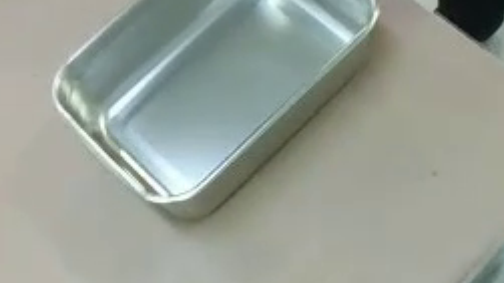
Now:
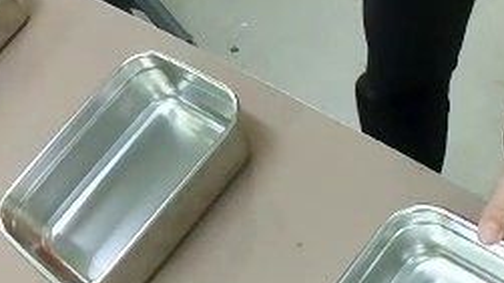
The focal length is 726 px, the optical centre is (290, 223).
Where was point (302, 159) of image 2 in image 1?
[428, 77]
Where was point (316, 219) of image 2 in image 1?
[442, 151]
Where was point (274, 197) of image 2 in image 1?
[393, 116]
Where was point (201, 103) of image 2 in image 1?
out of view
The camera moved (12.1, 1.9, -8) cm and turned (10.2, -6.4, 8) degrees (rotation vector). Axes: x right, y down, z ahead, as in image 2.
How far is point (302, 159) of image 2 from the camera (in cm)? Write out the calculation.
In image 1: (428, 77)
Lens distortion: small
Without the rotation = (428, 77) rotated by (-10.2, 6.4, -8) degrees = (497, 182)
Disparity in x = 497 − 302 = 195 px
Pixels from centre = 497 − 290 = 207 px
Depth = (focal length × move right − pixels from centre × move ahead) / disparity = (726 × 12.1 − 207 × (-8)) / 195 = (8784.6 − (-1656)) / 195 = 10440.6 / 195 = 53.5 cm
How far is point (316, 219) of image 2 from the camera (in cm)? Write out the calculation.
In image 1: (442, 151)
Lens distortion: small
Without the rotation = (442, 151) rotated by (-10.2, 6.4, -8) degrees = (525, 253)
Disparity in x = 525 − 316 = 209 px
Pixels from centre = 525 − 290 = 235 px
Depth = (focal length × move right − pixels from centre × move ahead) / disparity = (726 × 12.1 − 235 × (-8)) / 209 = (8784.6 − (-1880)) / 209 = 10664.6 / 209 = 51.0 cm
